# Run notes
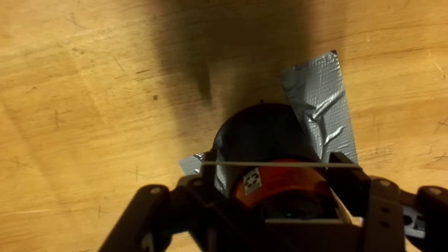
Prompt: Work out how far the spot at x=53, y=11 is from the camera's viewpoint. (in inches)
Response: Judging by eye, the spot at x=53, y=11 is 7.5 inches from the camera.

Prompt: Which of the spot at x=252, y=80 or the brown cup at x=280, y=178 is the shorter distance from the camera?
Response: Measured from the camera, the closer of the spot at x=252, y=80 and the brown cup at x=280, y=178 is the brown cup at x=280, y=178.

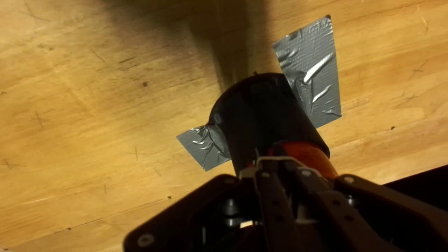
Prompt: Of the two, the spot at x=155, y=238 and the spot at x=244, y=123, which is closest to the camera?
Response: Comparing how far the spot at x=155, y=238 and the spot at x=244, y=123 are from the camera, the nearer is the spot at x=155, y=238.

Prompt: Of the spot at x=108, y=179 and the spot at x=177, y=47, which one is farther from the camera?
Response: Checking the spot at x=177, y=47 against the spot at x=108, y=179, the farther from the camera turns out to be the spot at x=108, y=179.

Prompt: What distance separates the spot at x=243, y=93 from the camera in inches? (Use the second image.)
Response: The camera is separated from the spot at x=243, y=93 by 8.6 inches.

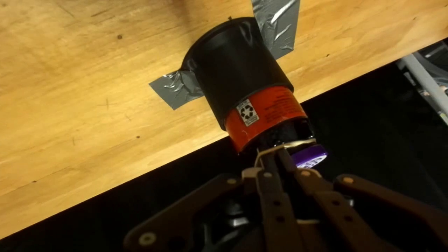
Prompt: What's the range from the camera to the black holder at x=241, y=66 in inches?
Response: The camera sees the black holder at x=241, y=66 at a depth of 8.7 inches.

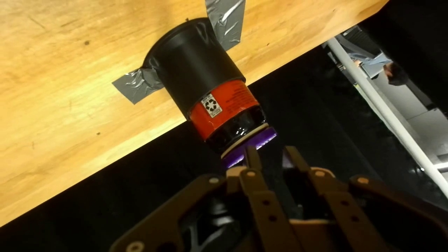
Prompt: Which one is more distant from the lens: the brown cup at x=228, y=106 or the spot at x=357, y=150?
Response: Depth comparison of the brown cup at x=228, y=106 and the spot at x=357, y=150: the farther is the spot at x=357, y=150.

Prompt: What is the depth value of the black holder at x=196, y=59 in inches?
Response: From the viewpoint of this photo, the black holder at x=196, y=59 is 9.8 inches away.

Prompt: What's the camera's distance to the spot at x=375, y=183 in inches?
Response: From the viewpoint of this photo, the spot at x=375, y=183 is 4.6 inches away.

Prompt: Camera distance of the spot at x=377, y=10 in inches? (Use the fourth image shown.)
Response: The spot at x=377, y=10 sits 26.7 inches from the camera.

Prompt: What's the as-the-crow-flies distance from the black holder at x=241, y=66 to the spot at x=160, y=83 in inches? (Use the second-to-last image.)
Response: distance from the black holder at x=241, y=66 to the spot at x=160, y=83 is roughly 3.6 inches

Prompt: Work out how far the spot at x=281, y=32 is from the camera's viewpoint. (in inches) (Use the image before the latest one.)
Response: Relative to the camera, the spot at x=281, y=32 sits at a depth of 11.0 inches.

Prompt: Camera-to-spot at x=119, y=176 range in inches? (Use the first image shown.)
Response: The picture puts the spot at x=119, y=176 at a depth of 10.1 inches.

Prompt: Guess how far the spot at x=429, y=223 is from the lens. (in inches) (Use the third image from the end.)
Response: The camera's distance to the spot at x=429, y=223 comes out to 3.7 inches.

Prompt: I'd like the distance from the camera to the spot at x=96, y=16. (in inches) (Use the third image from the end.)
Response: The scene depth at the spot at x=96, y=16 is 6.5 inches.

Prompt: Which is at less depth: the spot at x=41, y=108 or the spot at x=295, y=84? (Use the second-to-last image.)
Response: Between the spot at x=41, y=108 and the spot at x=295, y=84, the one that comes first in depth is the spot at x=41, y=108.

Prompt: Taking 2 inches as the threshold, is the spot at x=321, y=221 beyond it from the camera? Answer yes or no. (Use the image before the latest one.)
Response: yes

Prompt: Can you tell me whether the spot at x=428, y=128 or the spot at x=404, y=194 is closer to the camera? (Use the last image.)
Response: Comparing the spot at x=428, y=128 with the spot at x=404, y=194, the nearer to the camera is the spot at x=404, y=194.

